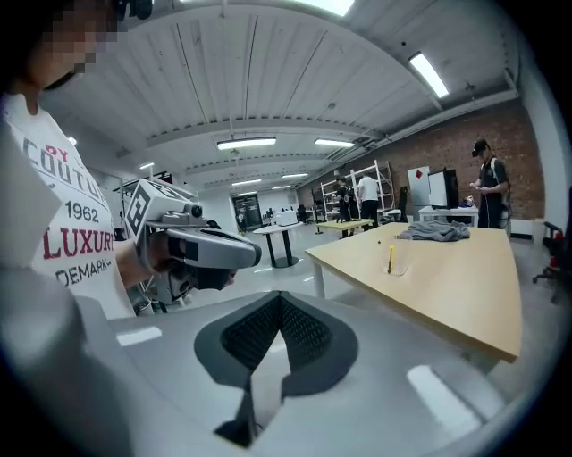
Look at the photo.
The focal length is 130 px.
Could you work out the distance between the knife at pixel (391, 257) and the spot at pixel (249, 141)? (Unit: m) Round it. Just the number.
2.94
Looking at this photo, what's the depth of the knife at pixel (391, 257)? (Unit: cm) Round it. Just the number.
44
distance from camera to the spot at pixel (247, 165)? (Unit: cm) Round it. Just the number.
421
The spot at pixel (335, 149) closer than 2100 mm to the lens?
no
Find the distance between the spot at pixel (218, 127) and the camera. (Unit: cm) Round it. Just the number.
205
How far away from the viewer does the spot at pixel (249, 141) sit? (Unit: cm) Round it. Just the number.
243
